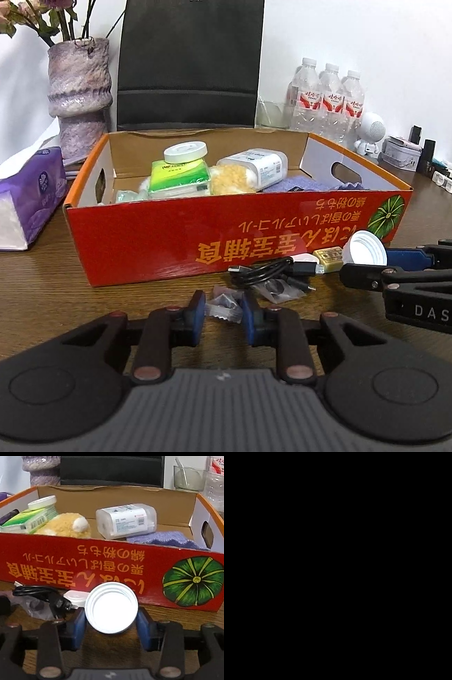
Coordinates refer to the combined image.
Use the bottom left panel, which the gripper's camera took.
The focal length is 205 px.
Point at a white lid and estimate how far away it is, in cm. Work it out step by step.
Location: (111, 607)
Edge pixels: (111, 582), (111, 634)
Size in the image = 634 - 582 = 52 px
Physical size: about 3.7 cm
Depth = focal length * physical size / size in the image = 205 * 3.7 / 52 = 14.6 cm
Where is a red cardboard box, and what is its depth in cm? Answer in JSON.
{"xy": [44, 566], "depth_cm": 20.0}
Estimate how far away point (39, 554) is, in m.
0.19
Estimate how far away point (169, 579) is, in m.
0.18
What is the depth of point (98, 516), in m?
0.33
